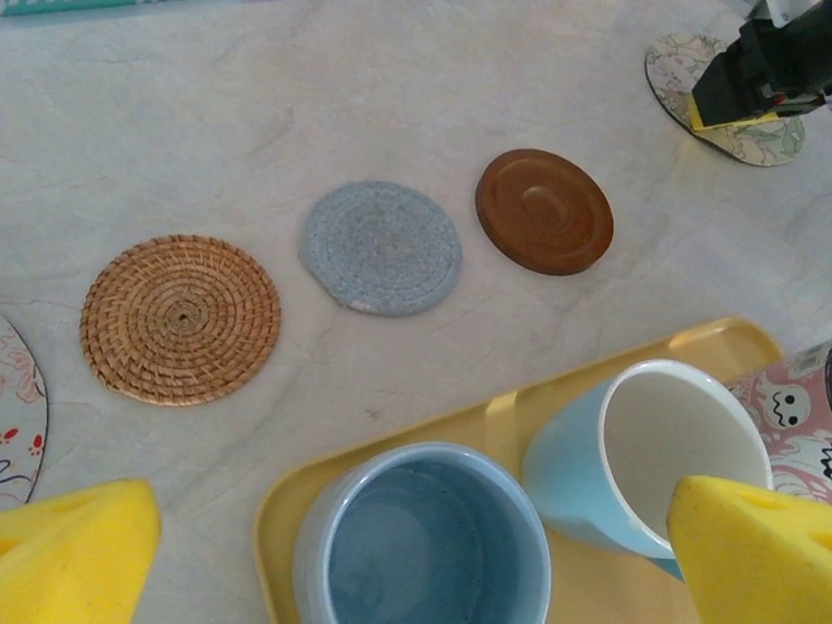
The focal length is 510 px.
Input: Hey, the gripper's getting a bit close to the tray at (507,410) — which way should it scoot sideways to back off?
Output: left
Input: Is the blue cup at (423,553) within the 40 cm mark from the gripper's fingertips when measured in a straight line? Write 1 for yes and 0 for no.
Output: 1
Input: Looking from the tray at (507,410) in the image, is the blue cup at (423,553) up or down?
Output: down
